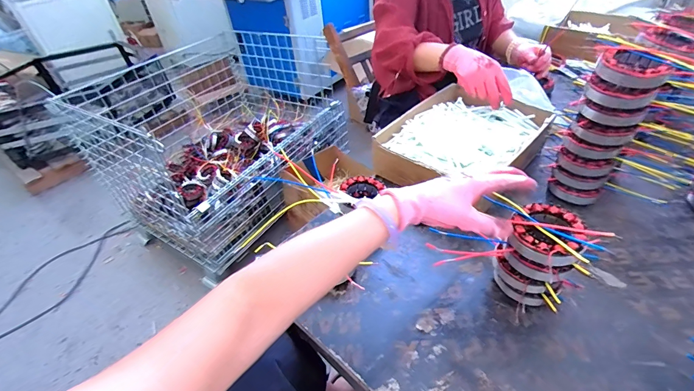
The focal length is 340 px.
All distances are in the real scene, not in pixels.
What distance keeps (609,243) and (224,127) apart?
62.83 inches

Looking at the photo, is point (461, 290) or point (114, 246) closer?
point (461, 290)

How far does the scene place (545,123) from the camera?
0.682 m

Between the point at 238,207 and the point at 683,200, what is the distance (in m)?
1.107

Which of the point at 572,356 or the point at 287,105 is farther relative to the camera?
the point at 287,105

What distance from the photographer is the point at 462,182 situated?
39.4 cm

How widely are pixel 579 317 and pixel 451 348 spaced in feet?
0.601

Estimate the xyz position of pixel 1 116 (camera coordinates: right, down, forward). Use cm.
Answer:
(-183.5, -42.2, 182.3)

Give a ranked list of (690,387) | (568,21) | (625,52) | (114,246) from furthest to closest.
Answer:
(114,246), (568,21), (625,52), (690,387)

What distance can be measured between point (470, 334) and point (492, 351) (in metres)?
0.031

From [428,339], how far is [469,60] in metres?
0.559

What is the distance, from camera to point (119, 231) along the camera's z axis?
1.520 metres

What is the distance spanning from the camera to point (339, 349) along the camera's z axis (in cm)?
45.8

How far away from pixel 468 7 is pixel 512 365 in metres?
0.921

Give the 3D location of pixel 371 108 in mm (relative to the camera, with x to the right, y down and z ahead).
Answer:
(83, -303, 1191)

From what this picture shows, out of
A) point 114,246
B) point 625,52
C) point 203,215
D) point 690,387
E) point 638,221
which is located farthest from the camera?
point 114,246

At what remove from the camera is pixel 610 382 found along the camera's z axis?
0.406 metres

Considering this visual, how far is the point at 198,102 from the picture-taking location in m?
1.636

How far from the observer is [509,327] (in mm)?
464

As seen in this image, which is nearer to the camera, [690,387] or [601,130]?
[690,387]

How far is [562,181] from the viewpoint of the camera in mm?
627

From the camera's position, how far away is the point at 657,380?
1.327 ft

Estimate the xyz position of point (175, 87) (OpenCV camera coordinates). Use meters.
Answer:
(-0.825, -0.518, 1.647)
